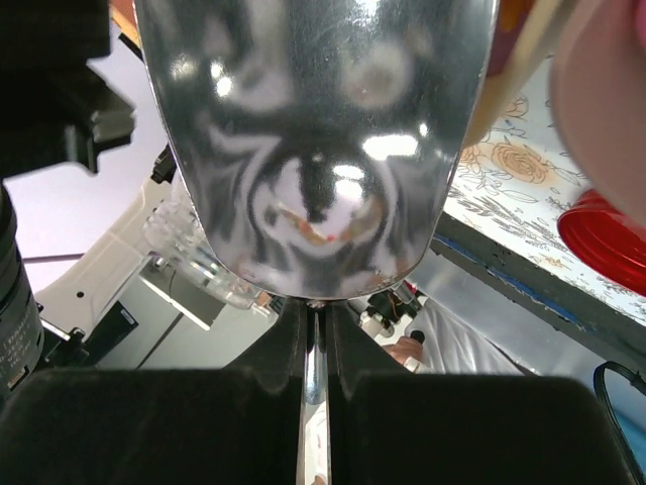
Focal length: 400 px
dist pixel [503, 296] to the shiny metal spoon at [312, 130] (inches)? 15.0
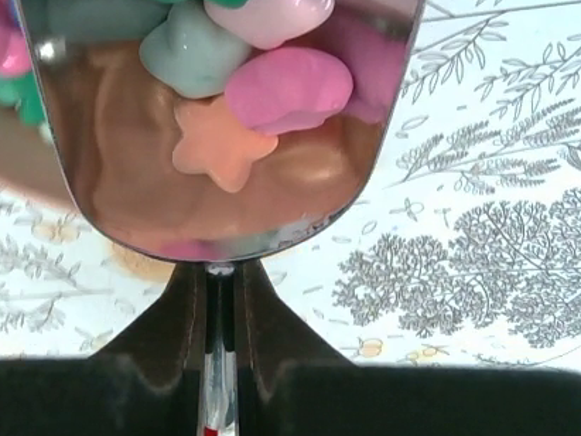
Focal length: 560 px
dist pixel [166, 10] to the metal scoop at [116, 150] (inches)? 1.0
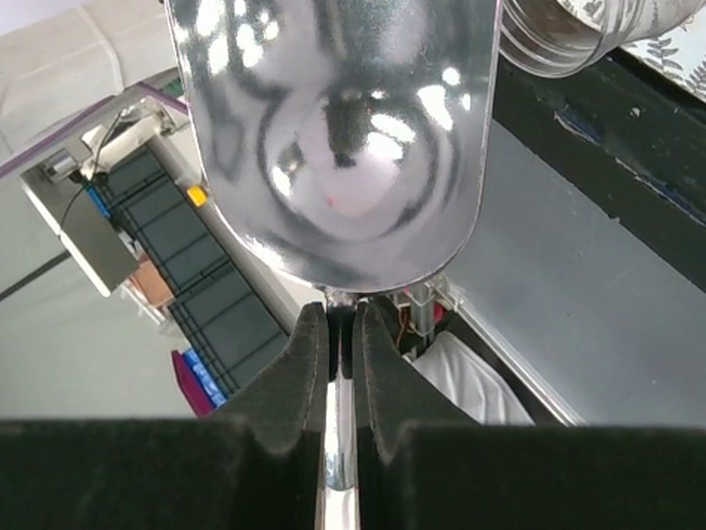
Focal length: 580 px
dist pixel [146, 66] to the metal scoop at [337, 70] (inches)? 14.3
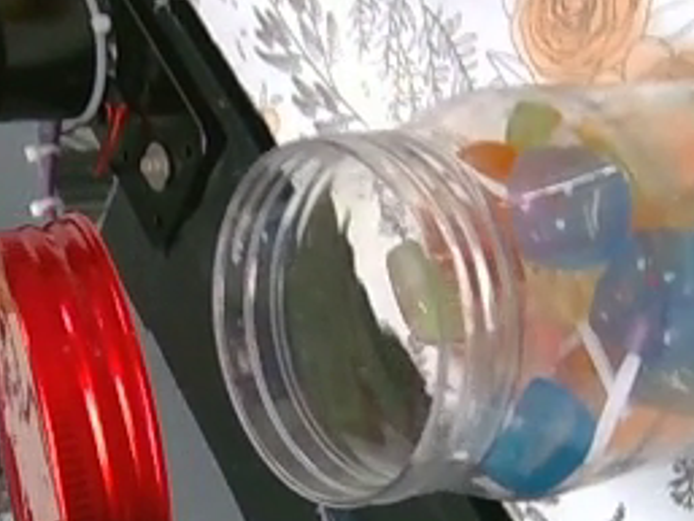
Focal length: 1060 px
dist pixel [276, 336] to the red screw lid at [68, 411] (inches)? 2.6
